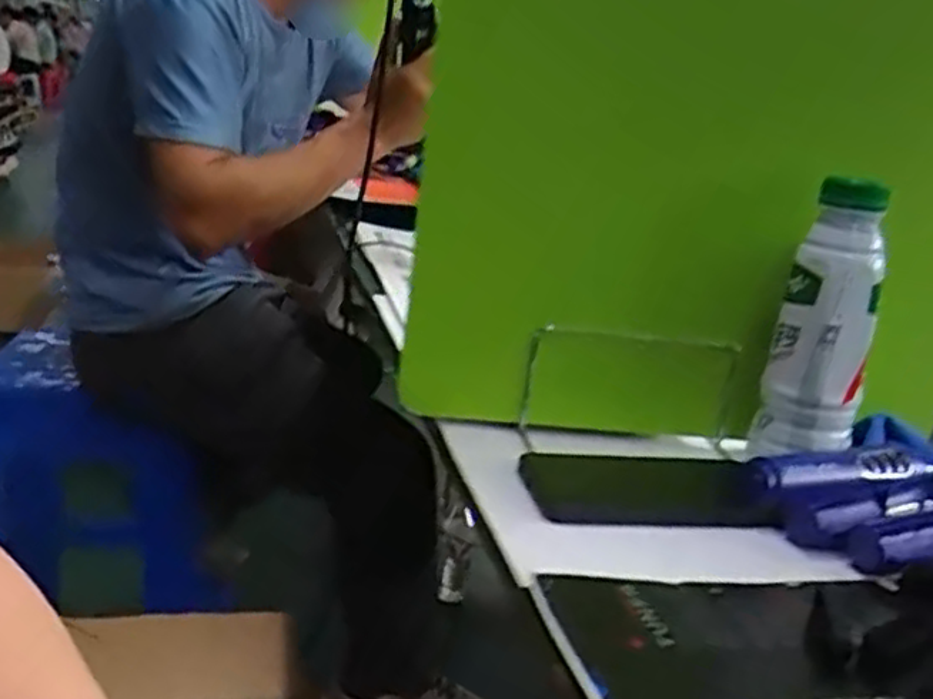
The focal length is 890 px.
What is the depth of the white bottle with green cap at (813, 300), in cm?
57.9
